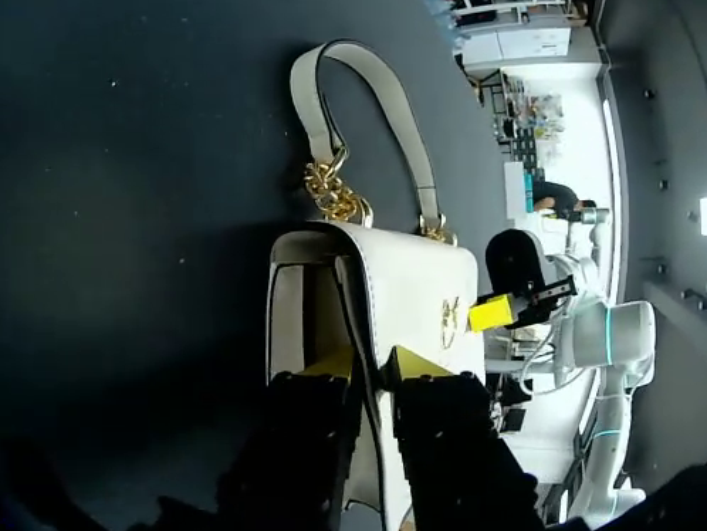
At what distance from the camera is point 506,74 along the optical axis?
415.3 cm

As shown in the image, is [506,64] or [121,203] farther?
[506,64]

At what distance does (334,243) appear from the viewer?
10.7cm

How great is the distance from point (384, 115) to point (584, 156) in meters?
6.101

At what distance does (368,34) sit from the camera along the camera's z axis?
0.178 m

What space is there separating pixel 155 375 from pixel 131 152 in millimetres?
69

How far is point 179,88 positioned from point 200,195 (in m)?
0.039

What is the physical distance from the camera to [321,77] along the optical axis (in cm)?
14.0

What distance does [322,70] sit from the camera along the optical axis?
0.457 ft

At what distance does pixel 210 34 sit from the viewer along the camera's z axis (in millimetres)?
80

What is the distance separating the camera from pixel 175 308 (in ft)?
0.279

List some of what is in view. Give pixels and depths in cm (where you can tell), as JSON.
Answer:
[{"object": "bag", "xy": [410, 297], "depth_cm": 13.3}, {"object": "gold chain", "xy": [335, 193]}]

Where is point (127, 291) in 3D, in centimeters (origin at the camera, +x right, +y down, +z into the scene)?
(-6.7, 0.9, 7.0)

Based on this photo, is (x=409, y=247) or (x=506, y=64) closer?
(x=409, y=247)

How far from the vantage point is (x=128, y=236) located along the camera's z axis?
7.0cm

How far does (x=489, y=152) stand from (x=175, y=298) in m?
0.891

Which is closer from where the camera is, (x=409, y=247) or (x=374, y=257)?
(x=374, y=257)

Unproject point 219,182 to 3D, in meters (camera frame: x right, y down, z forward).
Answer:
(-0.049, -0.029, 0.097)
